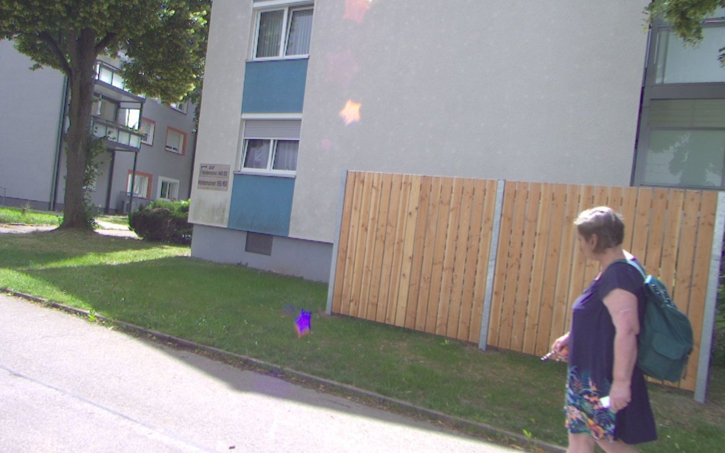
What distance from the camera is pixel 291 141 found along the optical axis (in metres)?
12.5

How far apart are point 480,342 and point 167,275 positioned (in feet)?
18.5

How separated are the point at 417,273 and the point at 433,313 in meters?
0.51

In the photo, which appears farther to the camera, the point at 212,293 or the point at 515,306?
the point at 212,293

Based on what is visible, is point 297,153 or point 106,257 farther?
point 297,153

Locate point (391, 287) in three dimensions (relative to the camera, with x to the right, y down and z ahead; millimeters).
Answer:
(358, 757, 7029)

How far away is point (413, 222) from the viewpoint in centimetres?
694

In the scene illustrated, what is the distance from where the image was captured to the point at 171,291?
7848 mm

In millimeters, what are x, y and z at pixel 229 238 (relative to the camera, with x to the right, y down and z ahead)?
(-3267, 283, 12996)

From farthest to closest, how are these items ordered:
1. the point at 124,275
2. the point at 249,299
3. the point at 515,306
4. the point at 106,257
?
the point at 106,257
the point at 124,275
the point at 249,299
the point at 515,306

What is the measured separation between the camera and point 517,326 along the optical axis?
6.36 meters

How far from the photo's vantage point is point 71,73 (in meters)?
14.8

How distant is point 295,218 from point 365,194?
5.12 meters

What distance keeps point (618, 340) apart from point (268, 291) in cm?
660

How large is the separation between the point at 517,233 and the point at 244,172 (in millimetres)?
8228

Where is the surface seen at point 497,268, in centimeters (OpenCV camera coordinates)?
(155, 46, 646)

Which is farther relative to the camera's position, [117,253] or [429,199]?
[117,253]

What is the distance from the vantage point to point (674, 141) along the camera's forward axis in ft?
31.1

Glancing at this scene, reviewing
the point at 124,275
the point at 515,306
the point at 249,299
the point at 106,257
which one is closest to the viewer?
the point at 515,306

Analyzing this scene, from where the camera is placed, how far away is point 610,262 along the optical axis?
309 cm

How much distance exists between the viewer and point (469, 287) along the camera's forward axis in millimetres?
6613

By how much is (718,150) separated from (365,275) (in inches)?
245

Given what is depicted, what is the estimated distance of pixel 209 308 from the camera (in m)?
6.88
